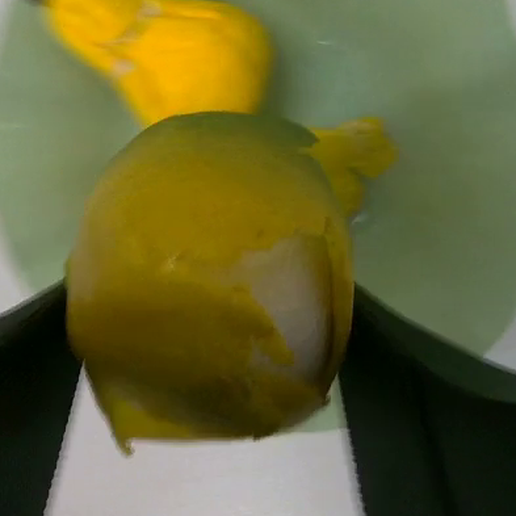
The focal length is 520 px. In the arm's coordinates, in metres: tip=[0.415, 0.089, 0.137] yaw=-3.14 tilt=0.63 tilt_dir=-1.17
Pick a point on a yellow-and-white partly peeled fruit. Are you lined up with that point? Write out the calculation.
Yellow-and-white partly peeled fruit: at (212, 281)
Spot straight below the gripper: (209, 279)
Offset right in the image: about 0.016 m
Offset up in the image: about 0.021 m
Image right, in the arm's axes = (cos(yaw), sin(yaw)) = (cos(-3.14), sin(-3.14)) = (-1.000, -0.002)
Image up, in the arm's axes = (-sin(yaw), cos(yaw)) = (0.002, -1.000)
Move = offset right * image right + offset up * image up = 0.016 * (-1.000, -0.002) + 0.021 * (0.002, -1.000) = (-0.016, -0.021) m
New position = tip + move = (0.415, 0.089) + (-0.016, -0.021) = (0.399, 0.068) m
Length of the move = sqrt((-0.016)^2 + (-0.021)^2) = 0.026 m
Lined up (within 0.02 m)? 0.026 >= 0.02, so no
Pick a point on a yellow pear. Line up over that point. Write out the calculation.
Yellow pear: at (163, 42)
Spot straight below the gripper: (209, 279)
Offset right in the image: about -0.036 m
Offset up in the image: about 0.066 m
Image right, in the arm's axes = (cos(yaw), sin(yaw)) = (cos(-3.14), sin(-3.14)) = (-1.000, -0.002)
Image up, in the arm's axes = (-sin(yaw), cos(yaw)) = (0.002, -1.000)
Move = offset right * image right + offset up * image up = -0.036 * (-1.000, -0.002) + 0.066 * (0.002, -1.000) = (0.036, -0.066) m
New position = tip + move = (0.415, 0.089) + (0.036, -0.066) = (0.451, 0.023) m
Length of the move = sqrt(0.036^2 + (-0.066)^2) = 0.075 m
Lined up before the move (within 0.02 m)? 0.075 >= 0.02, so no
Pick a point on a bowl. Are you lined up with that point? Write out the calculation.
Bowl: at (454, 72)
Spot straight below the gripper: (209, 279)
Offset right in the image: about 0.068 m
Offset up in the image: about 0.056 m
Image right, in the arm's axes = (cos(yaw), sin(yaw)) = (cos(-3.14), sin(-3.14)) = (-1.000, -0.002)
Image up, in the arm's axes = (-sin(yaw), cos(yaw)) = (0.002, -1.000)
Move = offset right * image right + offset up * image up = 0.068 * (-1.000, -0.002) + 0.056 * (0.002, -1.000) = (-0.068, -0.056) m
New position = tip + move = (0.415, 0.089) + (-0.068, -0.056) = (0.347, 0.033) m
Length of the move = sqrt((-0.068)^2 + (-0.056)^2) = 0.088 m
Lined up (within 0.02 m)? 0.088 >= 0.02, so no
